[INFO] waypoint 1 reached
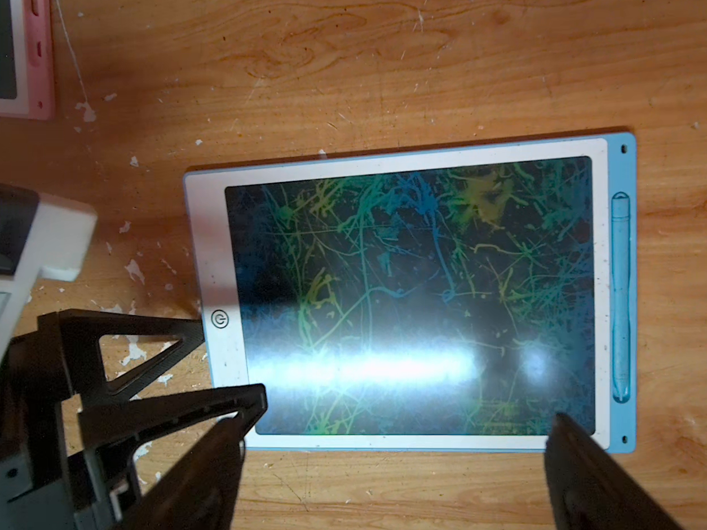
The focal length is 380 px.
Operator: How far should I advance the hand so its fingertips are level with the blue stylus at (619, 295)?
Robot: 0.128 meters
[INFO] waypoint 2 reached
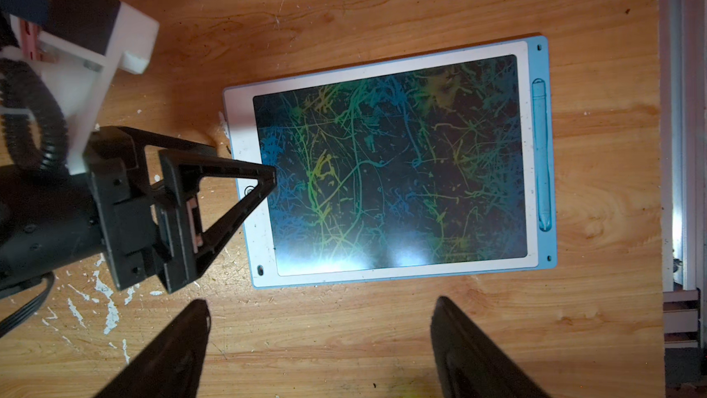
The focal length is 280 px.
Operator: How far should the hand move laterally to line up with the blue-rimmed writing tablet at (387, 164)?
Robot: 0.057 meters right
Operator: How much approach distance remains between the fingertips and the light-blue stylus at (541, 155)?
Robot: 0.154 meters
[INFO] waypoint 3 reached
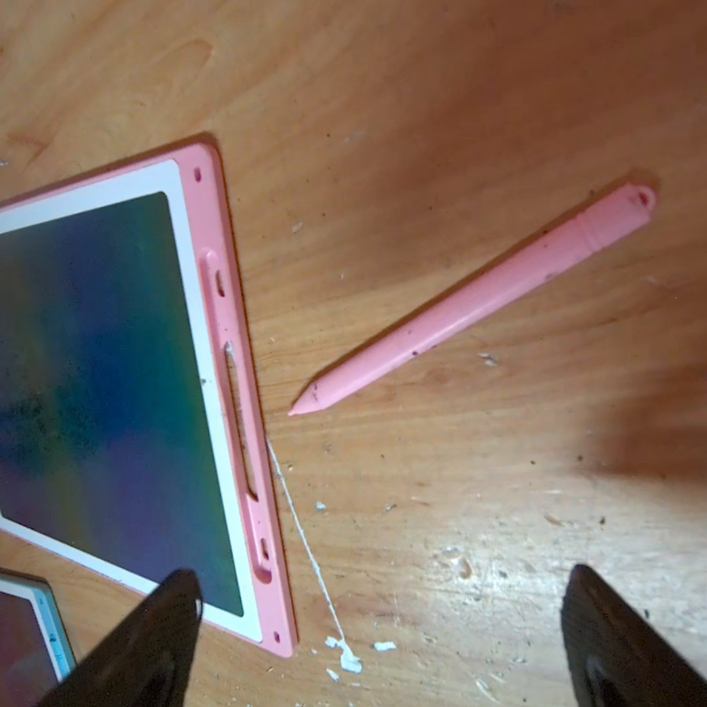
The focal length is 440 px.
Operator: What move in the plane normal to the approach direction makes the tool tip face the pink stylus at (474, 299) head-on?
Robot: 0.022 meters right / 0.045 meters up
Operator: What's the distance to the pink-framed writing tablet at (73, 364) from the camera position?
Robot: 0.224 meters
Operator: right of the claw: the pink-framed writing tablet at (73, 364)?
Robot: no
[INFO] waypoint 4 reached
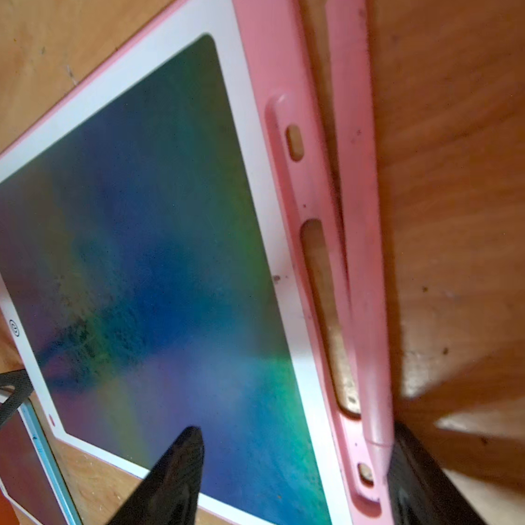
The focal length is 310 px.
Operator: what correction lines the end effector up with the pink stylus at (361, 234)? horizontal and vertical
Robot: 0.016 meters right / 0.058 meters up
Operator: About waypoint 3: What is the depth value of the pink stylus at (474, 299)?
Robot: 0.117 meters
